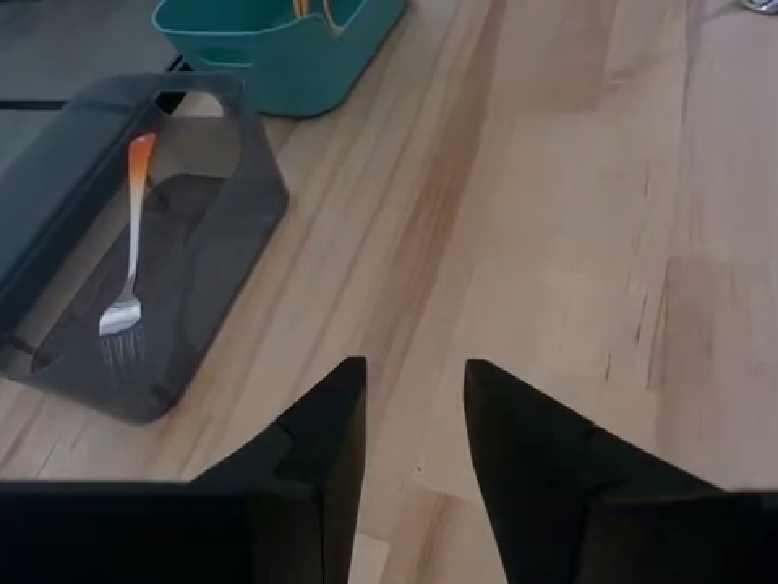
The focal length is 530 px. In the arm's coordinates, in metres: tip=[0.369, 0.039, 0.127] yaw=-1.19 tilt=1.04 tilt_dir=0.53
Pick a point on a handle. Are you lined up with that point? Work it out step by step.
Handle: pixel (140, 151)
Where the gripper would land if lowered straight down: (483, 543)
Gap right in the image ≈ -0.197 m
Gap up in the image ≈ 0.247 m
Image right, in the arm's axes = (cos(yaw), sin(yaw)) = (cos(-1.19), sin(-1.19)) = (0.372, -0.928)
Image up, in the arm's axes = (-sin(yaw), cos(yaw)) = (0.928, 0.372)
Move = gap right × image right + gap up × image up = -0.197 × (0.372, -0.928) + 0.247 × (0.928, 0.372) = (0.156, 0.275) m
Goal = tip + move = (0.369, 0.039) + (0.156, 0.275) = (0.525, 0.314) m
Distance to move = √(0.156² + 0.275²) = 0.316 m
Lined up (within 0.02 m)? 0.316 ≥ 0.02, so no
